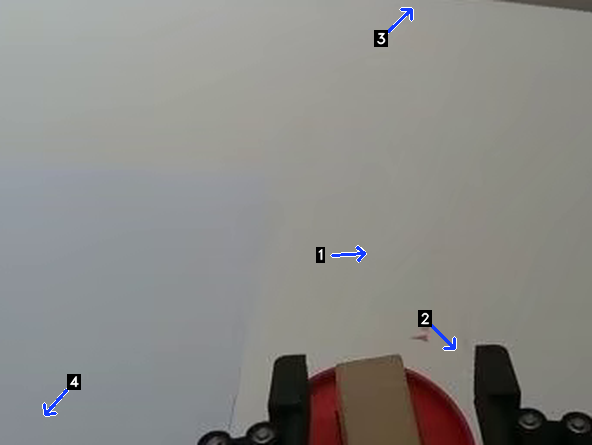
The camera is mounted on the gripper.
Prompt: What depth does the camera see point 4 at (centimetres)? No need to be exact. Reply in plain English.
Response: Seen from the camera, point 4 lies at a depth of 26 cm.

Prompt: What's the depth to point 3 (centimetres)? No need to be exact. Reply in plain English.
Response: The camera is separated from point 3 by 38 cm.

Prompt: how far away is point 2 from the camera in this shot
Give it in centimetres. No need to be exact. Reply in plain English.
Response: Along the camera's viewing axis, point 2 is 26 cm out.

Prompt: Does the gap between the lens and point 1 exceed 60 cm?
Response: No

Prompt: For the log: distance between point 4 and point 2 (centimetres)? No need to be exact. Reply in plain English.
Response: The straight-line distance between point 4 and point 2 is 15 cm.

